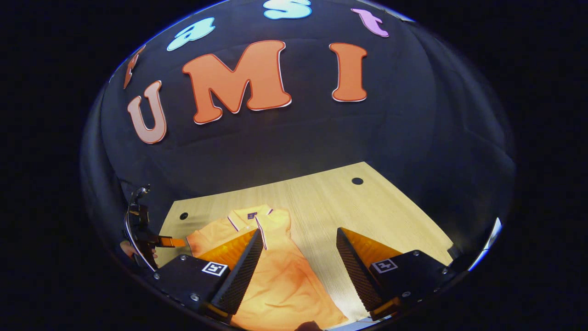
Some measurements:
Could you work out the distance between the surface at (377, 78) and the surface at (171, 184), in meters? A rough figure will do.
1.11 m.
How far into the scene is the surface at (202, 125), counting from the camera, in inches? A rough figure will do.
17 in.
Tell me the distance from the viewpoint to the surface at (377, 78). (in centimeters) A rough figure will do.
43 cm.
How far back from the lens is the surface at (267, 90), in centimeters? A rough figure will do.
42 cm.
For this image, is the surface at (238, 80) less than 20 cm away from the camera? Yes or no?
No.
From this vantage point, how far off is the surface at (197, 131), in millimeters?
450 mm.
